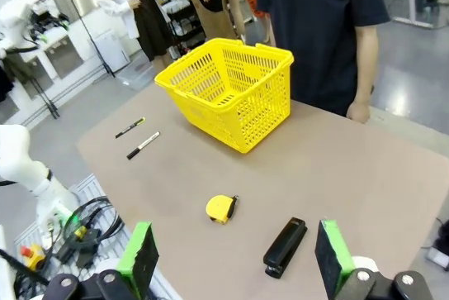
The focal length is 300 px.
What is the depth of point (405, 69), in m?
2.327
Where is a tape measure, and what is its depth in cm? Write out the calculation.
Position in the image: (219, 207)
Endpoints: (206, 204), (234, 211)
Size in pixels = sqrt((234 - 206)^2 + (211 - 204)^2) = 29 px
Physical size: about 6.6 cm
Depth = focal length * physical size / size in pixels = 300 * 6.6 / 29 = 68.3 cm
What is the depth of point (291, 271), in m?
0.511
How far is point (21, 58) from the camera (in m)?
3.486
